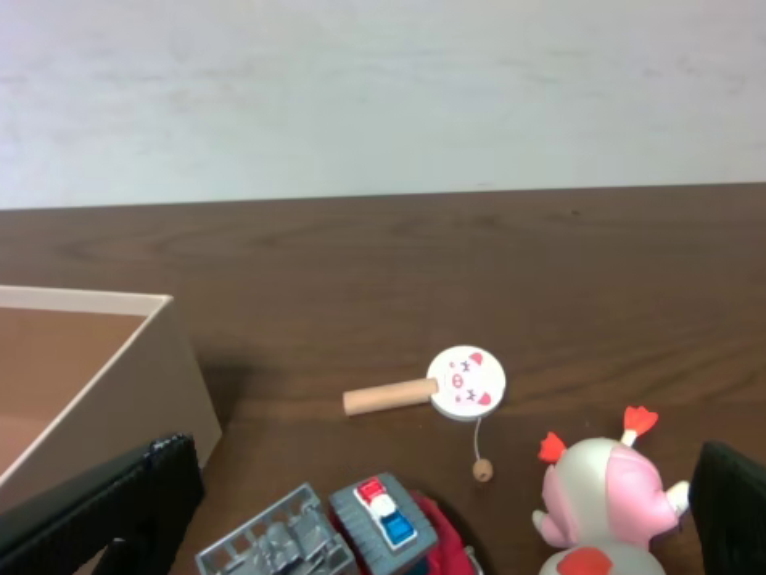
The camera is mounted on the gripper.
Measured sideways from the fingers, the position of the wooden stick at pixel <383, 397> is 35 mm left.
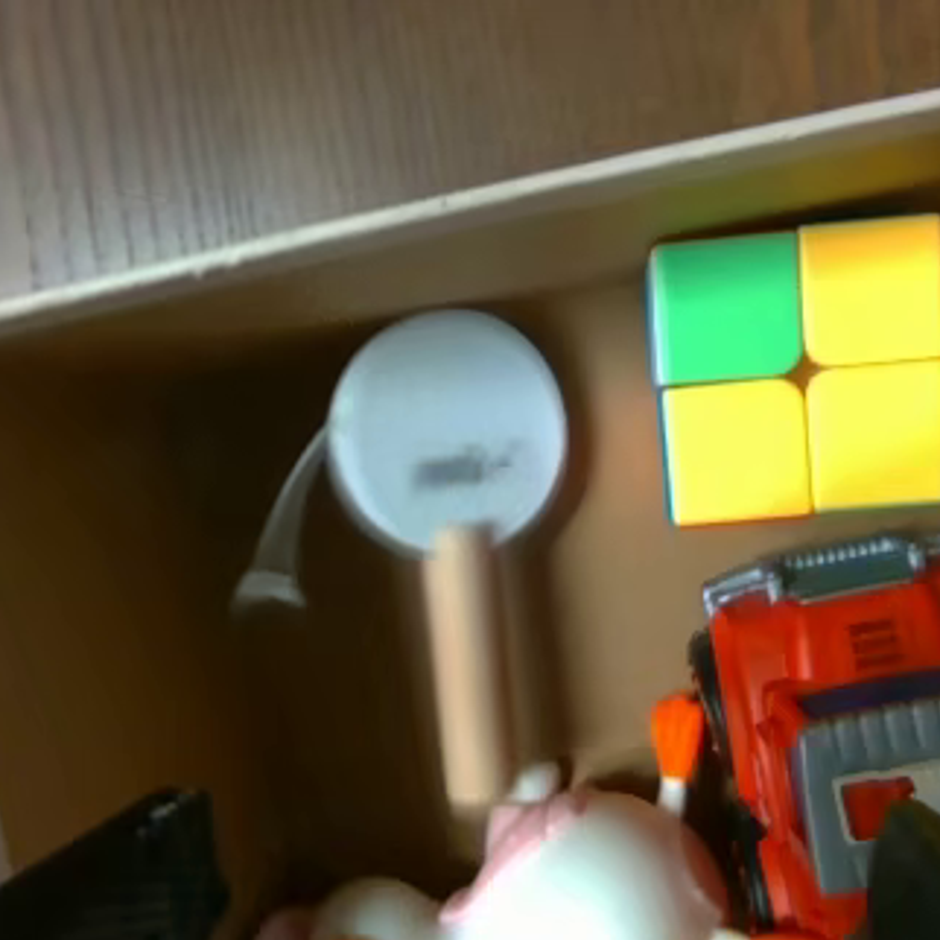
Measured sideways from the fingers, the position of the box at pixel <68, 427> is 91 mm left.
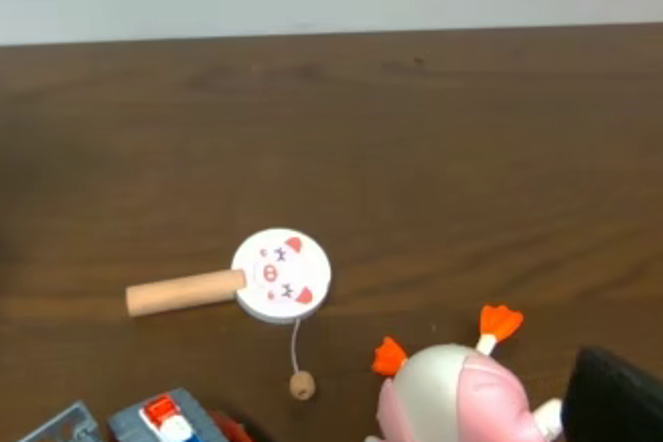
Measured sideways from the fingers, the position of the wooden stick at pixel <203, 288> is 22 mm left.
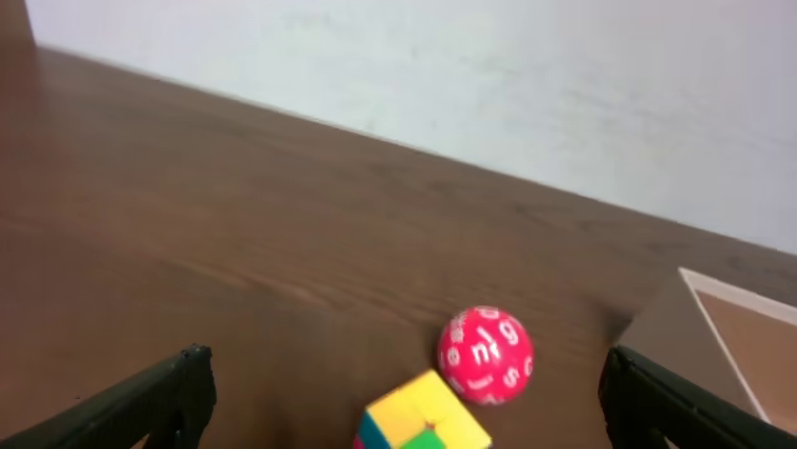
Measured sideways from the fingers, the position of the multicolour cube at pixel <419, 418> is 10 mm right.
